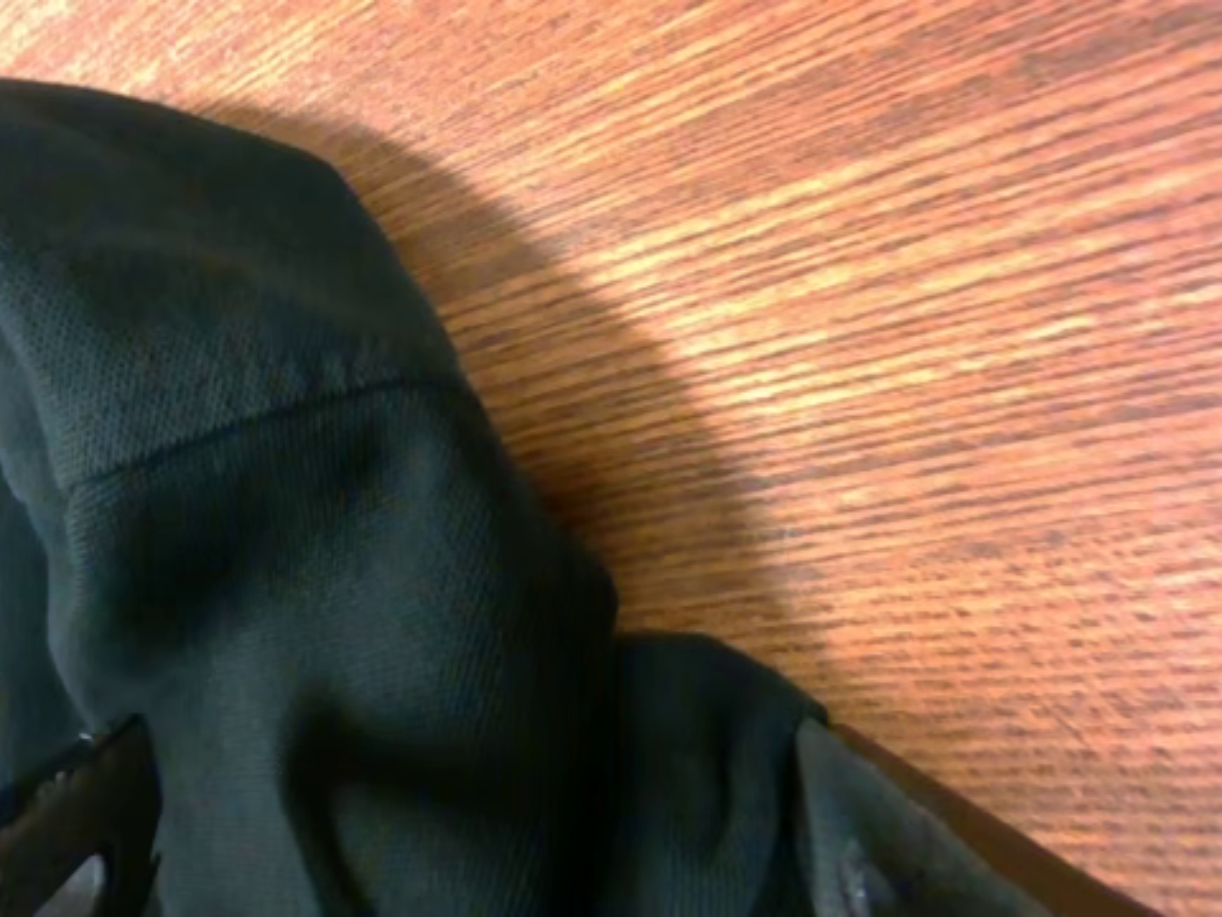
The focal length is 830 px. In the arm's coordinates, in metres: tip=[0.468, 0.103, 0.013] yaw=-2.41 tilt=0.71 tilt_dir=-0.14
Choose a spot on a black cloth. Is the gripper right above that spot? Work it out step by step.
Black cloth: at (108, 482)
Spot straight below the gripper: (491, 759)
Offset right in the picture ≈ -0.034 m
Offset up in the picture ≈ 0.031 m
Picture right, in the arm's axes = (cos(yaw), sin(yaw)) = (cos(-2.41), sin(-2.41)) = (-0.744, -0.668)
Picture up, in the arm's axes = (-sin(yaw), cos(yaw)) = (0.668, -0.744)
Move = offset right × picture right + offset up × picture up = -0.034 × (-0.744, -0.668) + 0.031 × (0.668, -0.744) = (0.046, 0.000) m
New position = tip + move = (0.468, 0.103) + (0.046, 0.000) = (0.514, 0.103) m
Distance to move = √(0.046² + 0.000²) = 0.046 m
Lined up (within 0.02 m)? 0.046 ≥ 0.02, so no
